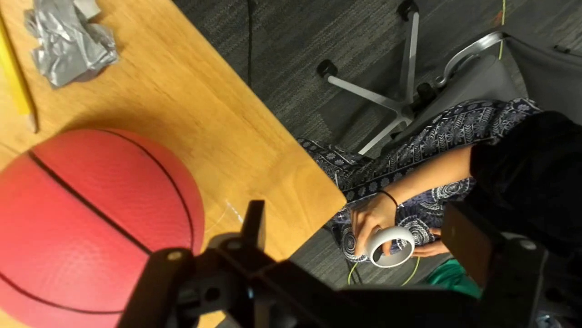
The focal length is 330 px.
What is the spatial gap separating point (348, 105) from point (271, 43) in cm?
43.6

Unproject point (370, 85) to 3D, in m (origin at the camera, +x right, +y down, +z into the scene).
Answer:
(0.335, -0.346, 1.440)

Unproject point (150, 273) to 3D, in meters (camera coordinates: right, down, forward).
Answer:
(-0.042, 0.032, 0.099)

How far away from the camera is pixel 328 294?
8.5 cm

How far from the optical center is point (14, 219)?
0.160 metres

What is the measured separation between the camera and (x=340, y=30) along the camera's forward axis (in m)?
1.266

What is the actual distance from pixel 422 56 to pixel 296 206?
136.3 centimetres

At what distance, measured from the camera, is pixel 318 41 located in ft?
4.108

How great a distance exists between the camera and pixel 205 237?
1.037ft

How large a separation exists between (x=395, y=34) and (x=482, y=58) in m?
0.524

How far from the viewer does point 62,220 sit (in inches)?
6.38

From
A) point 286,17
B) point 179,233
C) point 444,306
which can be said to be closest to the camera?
point 444,306

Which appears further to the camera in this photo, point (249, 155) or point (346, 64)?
point (346, 64)

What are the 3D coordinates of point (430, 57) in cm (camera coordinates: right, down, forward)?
(61.2, -48.1, 149.0)

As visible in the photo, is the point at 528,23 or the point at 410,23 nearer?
the point at 410,23

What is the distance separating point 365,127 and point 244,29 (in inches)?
27.44

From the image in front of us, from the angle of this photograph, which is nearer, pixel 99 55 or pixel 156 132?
pixel 99 55

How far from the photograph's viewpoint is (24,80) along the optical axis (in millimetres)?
210

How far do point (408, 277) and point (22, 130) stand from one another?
2184 mm

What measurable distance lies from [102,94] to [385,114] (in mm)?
1426

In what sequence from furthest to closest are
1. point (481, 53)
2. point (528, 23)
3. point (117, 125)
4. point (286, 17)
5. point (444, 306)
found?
point (528, 23)
point (286, 17)
point (481, 53)
point (117, 125)
point (444, 306)

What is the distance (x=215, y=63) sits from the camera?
0.250m

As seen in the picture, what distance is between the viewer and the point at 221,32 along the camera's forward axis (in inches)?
43.68
